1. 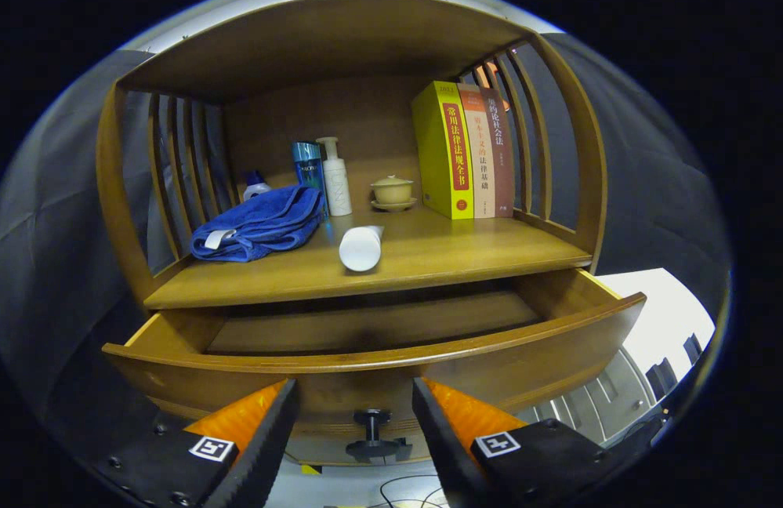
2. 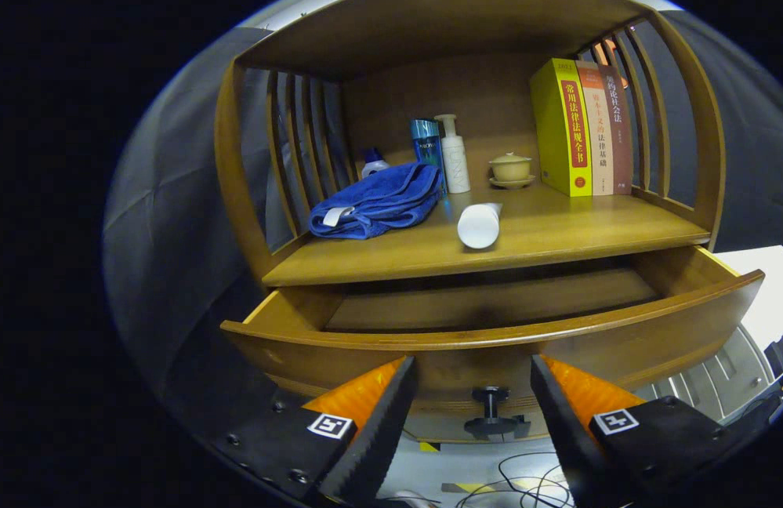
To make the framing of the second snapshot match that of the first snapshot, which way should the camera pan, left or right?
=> right
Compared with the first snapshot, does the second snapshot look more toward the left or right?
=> left
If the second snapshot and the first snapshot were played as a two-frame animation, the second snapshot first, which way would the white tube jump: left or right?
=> left
